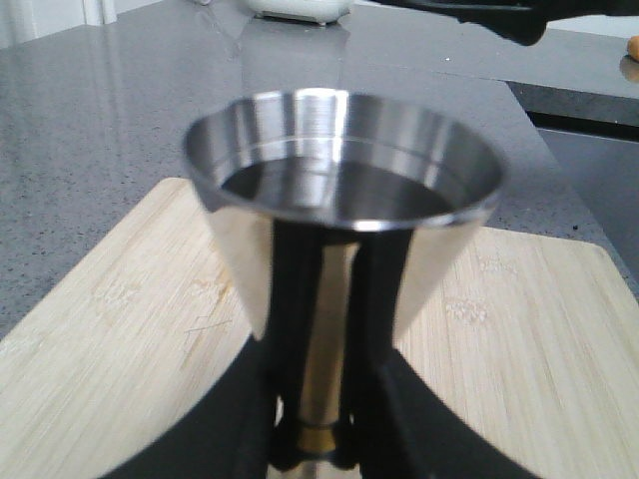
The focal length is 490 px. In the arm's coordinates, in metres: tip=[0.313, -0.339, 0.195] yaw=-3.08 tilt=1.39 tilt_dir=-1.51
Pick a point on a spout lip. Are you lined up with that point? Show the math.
Spout lip: at (238, 137)
Spot straight below the gripper: (318, 359)
Offset right in the picture ≈ -0.018 m
Offset up in the picture ≈ 0.000 m
Picture right, in the arm's axes = (cos(yaw), sin(yaw)) = (cos(-3.08), sin(-3.08)) = (-0.998, -0.062)
Picture up, in the arm's axes = (-sin(yaw), cos(yaw)) = (0.062, -0.998)
Move = offset right · picture right + offset up · picture up = -0.018 · (-0.998, -0.062) + 0.000 · (0.062, -0.998) = (0.018, 0.001) m
New position = tip + move = (0.313, -0.339) + (0.018, 0.001) = (0.331, -0.338) m
Distance to move = √(0.018² + 0.001²) = 0.018 m
Lined up (within 0.02 m)? 0.018 < 0.02, so yes
